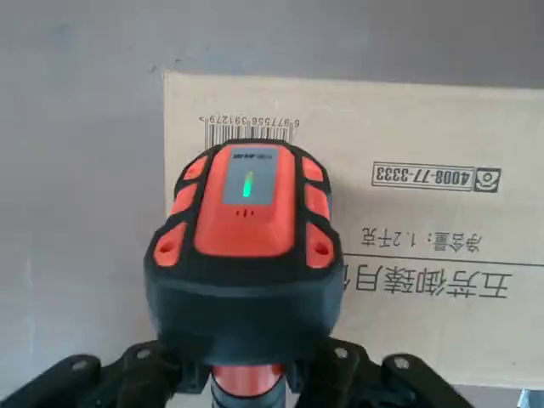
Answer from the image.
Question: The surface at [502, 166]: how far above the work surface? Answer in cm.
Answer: 23.5 cm.

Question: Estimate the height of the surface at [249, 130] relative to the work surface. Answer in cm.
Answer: 23.8 cm.

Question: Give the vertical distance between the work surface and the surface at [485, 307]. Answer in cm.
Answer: 23.7 cm.

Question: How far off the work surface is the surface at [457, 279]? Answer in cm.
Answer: 23.7 cm.

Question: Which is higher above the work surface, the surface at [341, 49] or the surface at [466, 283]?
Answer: The surface at [466, 283].

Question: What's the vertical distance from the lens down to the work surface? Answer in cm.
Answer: 43.9 cm.

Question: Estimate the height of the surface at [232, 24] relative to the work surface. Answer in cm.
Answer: 0.0 cm.

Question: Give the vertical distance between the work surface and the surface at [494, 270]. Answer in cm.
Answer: 23.7 cm.

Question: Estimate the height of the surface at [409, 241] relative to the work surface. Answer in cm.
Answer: 23.8 cm.

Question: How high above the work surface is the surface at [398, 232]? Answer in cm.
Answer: 23.8 cm.

